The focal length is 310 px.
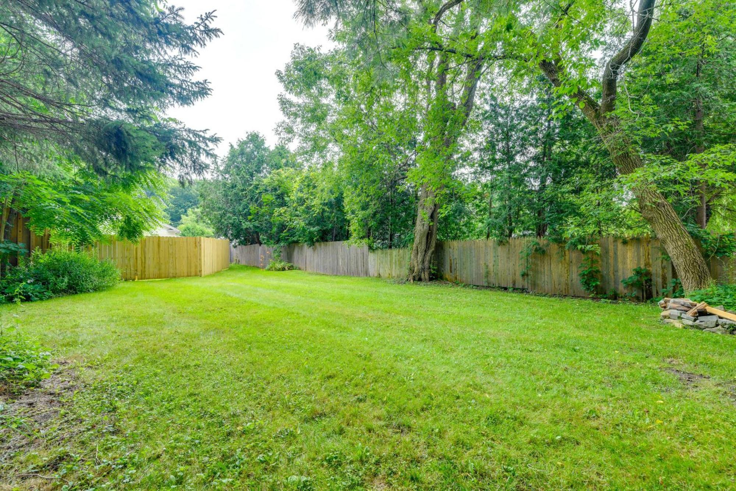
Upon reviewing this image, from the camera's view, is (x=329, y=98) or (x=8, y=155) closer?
(x=8, y=155)

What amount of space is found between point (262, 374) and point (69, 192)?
7.16 meters

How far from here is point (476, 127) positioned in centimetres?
827

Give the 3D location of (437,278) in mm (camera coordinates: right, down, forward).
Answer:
(2383, 1119, 10477)

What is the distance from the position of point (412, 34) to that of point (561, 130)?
201 inches

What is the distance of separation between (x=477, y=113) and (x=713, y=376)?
8702 millimetres

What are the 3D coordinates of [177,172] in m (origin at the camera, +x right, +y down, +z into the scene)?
(-2.07, -0.78, 3.32)

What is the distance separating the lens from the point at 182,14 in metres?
3.05

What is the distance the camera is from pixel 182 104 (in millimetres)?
3340

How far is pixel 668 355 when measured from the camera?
3201mm

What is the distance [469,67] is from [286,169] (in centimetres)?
1250

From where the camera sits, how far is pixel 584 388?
8.20 feet

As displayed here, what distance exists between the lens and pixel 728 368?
2.83m

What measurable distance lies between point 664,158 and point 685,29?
7.89ft

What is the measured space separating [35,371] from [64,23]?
3.02 m

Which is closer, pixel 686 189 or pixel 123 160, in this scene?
pixel 123 160

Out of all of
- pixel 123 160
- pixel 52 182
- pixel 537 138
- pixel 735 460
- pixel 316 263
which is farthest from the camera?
pixel 316 263

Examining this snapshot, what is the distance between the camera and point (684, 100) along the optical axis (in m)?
5.89

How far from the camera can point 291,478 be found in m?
1.57

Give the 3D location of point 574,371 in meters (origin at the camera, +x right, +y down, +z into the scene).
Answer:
(1.90, 1.16, 2.83)

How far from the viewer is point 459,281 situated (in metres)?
9.70

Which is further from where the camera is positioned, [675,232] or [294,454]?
[675,232]

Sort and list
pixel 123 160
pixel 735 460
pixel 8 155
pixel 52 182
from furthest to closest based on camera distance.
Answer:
pixel 52 182, pixel 8 155, pixel 123 160, pixel 735 460
